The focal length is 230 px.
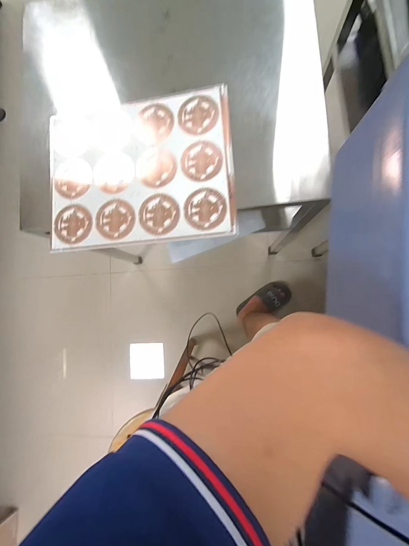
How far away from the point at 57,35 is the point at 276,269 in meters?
1.017

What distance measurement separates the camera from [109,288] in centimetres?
119.9

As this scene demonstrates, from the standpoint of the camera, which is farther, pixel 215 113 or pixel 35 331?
pixel 35 331

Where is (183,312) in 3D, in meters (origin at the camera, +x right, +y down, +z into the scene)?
(-0.103, 0.198, 1.167)

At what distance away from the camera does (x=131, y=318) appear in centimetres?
127.6

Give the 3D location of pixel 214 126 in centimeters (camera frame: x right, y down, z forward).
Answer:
(2.1, -31.1, 49.6)

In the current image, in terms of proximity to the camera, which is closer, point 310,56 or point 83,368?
point 310,56

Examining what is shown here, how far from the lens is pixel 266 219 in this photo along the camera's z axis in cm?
65.9

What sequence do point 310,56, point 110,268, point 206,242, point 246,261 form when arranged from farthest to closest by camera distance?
point 110,268 > point 246,261 > point 206,242 > point 310,56

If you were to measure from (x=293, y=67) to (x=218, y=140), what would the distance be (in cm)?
21.6

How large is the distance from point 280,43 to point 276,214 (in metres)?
0.360

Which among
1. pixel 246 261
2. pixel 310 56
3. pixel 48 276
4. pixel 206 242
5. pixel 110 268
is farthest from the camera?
pixel 48 276

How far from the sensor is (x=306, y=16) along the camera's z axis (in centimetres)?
47.8

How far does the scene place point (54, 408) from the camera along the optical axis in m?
1.799

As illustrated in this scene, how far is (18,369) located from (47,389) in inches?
10.42

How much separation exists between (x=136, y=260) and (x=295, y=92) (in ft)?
2.975

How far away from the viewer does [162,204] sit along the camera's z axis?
1.642 feet

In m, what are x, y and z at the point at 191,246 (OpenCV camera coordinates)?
(-0.038, -0.078, 0.692)

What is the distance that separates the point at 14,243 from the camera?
1.439 meters

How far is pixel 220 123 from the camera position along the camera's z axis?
0.495 metres

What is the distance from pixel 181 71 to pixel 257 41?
0.188 metres

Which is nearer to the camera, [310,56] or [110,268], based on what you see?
[310,56]

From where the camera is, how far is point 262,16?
497 mm
